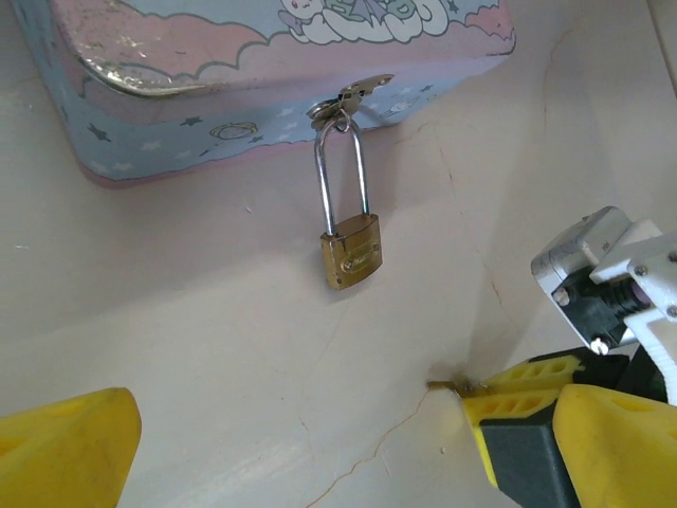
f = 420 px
1. How far from the camera would you say the point at x=435, y=432 is?
21.0 cm
2. What's the depth to the point at x=199, y=232?
16.5 cm
3. depth of the point at x=416, y=483
19.9 cm
4. Range to the point at x=409, y=178?
23.3 cm
5. I want to know how far the point at x=475, y=469 is from the point at x=435, y=432.
3.6 cm
6. Along the viewing direction, how far away is the point at x=350, y=206?
20.8 cm
7. Under 10 cm from the camera, the point at x=475, y=469?
No
